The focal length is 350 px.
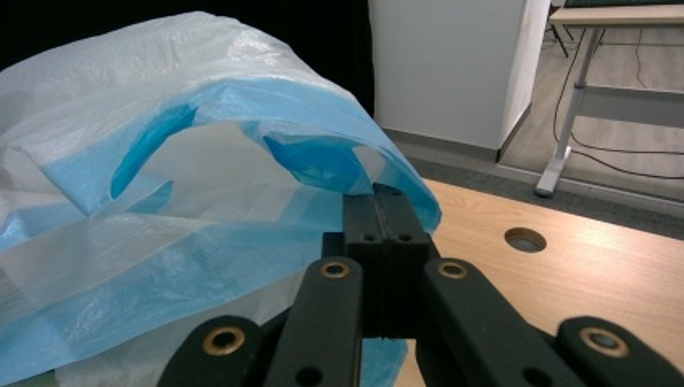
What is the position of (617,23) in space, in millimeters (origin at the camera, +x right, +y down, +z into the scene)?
(899, -556, 1130)

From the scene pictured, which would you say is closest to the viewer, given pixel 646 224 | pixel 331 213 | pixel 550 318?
pixel 331 213

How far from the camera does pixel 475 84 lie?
1710 mm

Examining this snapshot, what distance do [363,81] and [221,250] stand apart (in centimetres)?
182.1

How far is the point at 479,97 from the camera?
1730 millimetres

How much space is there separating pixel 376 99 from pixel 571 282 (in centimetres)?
175.9

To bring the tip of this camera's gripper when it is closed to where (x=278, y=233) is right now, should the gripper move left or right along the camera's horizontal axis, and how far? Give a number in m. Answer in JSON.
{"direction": "left", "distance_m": 0.034}

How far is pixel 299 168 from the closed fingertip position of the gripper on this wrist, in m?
0.03

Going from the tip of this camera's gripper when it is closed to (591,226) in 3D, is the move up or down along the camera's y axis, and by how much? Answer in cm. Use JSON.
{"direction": "down", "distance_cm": 3.5}

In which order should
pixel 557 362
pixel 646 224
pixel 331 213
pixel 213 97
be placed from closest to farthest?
pixel 557 362 → pixel 213 97 → pixel 331 213 → pixel 646 224

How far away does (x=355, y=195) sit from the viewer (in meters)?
0.11

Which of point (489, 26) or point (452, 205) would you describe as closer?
point (452, 205)

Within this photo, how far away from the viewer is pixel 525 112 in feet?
7.06

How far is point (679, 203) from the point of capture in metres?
1.39

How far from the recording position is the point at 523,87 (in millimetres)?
1938

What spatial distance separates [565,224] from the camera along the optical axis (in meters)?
0.47

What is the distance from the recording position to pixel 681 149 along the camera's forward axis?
175.1 centimetres

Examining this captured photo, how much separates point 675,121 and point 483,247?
1.59 m

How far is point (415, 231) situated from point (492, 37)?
1.78 m

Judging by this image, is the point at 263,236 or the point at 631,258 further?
the point at 631,258

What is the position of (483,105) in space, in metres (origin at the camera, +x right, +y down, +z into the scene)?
(0.711, -0.441, 1.739)

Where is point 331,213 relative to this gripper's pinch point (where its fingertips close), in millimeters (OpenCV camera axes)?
(-12, -1, 19)

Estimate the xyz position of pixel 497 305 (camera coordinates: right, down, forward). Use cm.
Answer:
(2.7, 1.9, 6.0)

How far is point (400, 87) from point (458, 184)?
0.63 metres

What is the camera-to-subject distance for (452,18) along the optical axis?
63.45 inches

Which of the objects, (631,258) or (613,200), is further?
(613,200)

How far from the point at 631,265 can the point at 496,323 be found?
47.1cm
